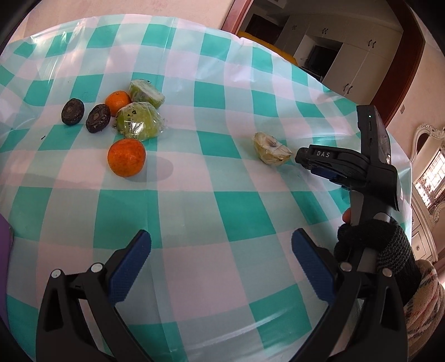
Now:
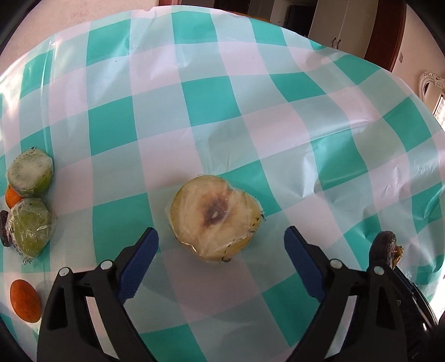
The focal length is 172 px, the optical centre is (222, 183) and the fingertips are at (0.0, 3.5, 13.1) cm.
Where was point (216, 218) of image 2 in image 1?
[274, 146]
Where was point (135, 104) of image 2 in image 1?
[225, 90]
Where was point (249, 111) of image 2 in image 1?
[282, 116]
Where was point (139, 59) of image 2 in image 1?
[230, 67]
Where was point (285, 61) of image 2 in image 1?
[305, 95]
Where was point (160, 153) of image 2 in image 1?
[237, 121]
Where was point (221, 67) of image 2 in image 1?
[272, 89]
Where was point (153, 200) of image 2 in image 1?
[235, 140]
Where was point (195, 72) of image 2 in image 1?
[258, 87]
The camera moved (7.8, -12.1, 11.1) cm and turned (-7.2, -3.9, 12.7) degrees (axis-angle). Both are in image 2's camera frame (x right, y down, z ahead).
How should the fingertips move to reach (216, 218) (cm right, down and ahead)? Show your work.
Same point in image 1: (274, 146)
Lens distortion: small
With the camera's turn undone = (274, 146) rotated by (7.2, 3.9, -12.7) degrees = (277, 109)
Shift in y = 109 − 218 = -109 px
Pixels from centre = 109 − 183 = -74 px
Depth = (focal length × move down − pixels from centre × move ahead) / shift = (172 × (-12.1) − (-74) × 11.1) / (-109) = (-2081.2 − (-821.4)) / (-109) = -1259.8 / (-109) = 11.6 cm
Right of the camera = (x − centre x) × depth / focal length = (216 − 222) × 11.6 / 172 = -0.4 cm
Down from the camera = (y − centre y) × depth / focal length = (218 − 183) × 11.6 / 172 = 2.4 cm
From the fingertips = (right, down, depth) − fingertips = (-0.4, 2.4, 11.6) − (0.0, 3.5, 13.1) = (-0.4, -1.1, -1.5) cm
Would closing now pinch that exact spot? maybe
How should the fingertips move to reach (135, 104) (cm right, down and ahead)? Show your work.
Same point in image 1: (225, 90)
Lens distortion: too large to triangulate
Depth ≈ 15.4 cm
Right of the camera ≈ -9.4 cm
Down from the camera ≈ -8.6 cm
From the fingertips = (right, down, depth) − fingertips = (-9.4, -8.6, 15.4) − (0.0, 3.5, 13.1) = (-9.4, -12.1, 2.3) cm
Would closing now pinch that exact spot? no
